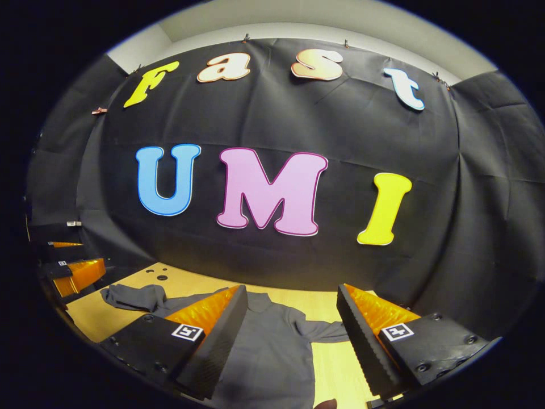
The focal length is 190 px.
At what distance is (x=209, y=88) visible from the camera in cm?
54.5

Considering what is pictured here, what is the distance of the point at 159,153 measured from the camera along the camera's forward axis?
1.954 feet

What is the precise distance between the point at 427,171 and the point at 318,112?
0.500m

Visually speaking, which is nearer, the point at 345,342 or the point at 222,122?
the point at 345,342

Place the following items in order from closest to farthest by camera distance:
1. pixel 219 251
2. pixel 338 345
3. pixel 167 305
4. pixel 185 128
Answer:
pixel 338 345 < pixel 167 305 < pixel 185 128 < pixel 219 251

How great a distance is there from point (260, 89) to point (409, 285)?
112.1cm

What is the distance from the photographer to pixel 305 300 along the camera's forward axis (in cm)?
61.1

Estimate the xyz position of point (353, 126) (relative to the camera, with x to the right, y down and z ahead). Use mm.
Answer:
(270, -309, 530)

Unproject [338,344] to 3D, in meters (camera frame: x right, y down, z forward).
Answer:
(0.171, 0.447, 0.341)

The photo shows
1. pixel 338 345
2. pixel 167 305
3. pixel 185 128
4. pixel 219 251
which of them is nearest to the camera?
pixel 338 345

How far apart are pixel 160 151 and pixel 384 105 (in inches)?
34.51

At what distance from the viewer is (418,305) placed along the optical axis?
0.513 metres

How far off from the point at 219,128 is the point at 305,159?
328 millimetres

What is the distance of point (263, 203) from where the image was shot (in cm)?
61.4

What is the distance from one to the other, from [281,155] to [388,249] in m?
0.581

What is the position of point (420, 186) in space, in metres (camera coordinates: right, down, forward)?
(0.573, -0.086, 0.535)

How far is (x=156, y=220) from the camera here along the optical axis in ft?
2.221

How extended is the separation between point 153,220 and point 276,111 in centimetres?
69.6

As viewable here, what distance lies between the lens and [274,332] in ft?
1.330

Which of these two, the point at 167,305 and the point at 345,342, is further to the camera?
the point at 167,305

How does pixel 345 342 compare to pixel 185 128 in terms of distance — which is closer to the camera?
pixel 345 342

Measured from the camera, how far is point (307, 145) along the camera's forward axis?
1.848 ft

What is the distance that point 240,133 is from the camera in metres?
0.576
